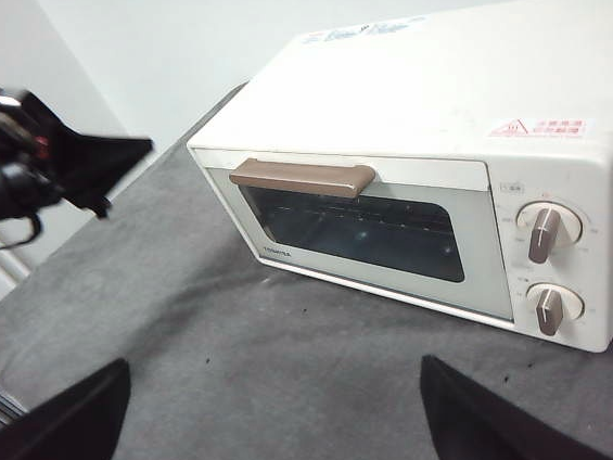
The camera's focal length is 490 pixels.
What's the sideways correction so the jaws line up with the handle at pixel 342,181?
right by 49 millimetres
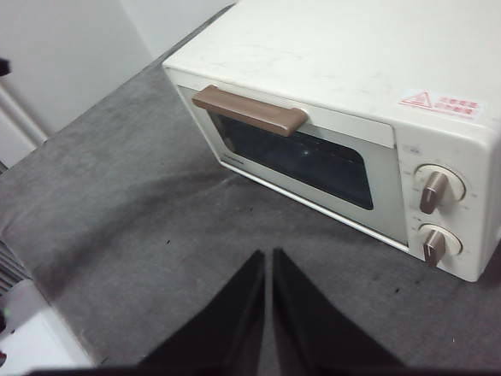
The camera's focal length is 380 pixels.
What's the sideways correction so the jaws line up with the handle at pixel 274,119?
right by 6 millimetres
